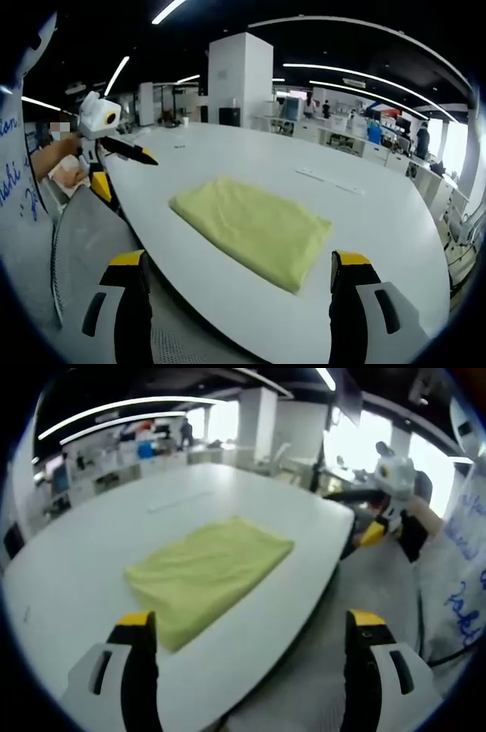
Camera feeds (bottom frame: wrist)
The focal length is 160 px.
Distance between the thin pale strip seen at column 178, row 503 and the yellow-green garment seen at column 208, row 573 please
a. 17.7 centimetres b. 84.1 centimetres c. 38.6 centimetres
c

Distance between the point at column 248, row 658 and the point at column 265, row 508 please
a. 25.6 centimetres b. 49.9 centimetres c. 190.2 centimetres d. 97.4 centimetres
b

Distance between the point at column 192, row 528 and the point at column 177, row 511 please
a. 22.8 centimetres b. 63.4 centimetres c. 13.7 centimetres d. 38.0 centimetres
c

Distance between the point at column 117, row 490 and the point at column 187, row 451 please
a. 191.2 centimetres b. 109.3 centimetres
a

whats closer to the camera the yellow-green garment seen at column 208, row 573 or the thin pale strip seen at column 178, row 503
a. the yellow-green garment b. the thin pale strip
a

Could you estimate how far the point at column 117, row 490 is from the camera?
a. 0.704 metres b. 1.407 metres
a

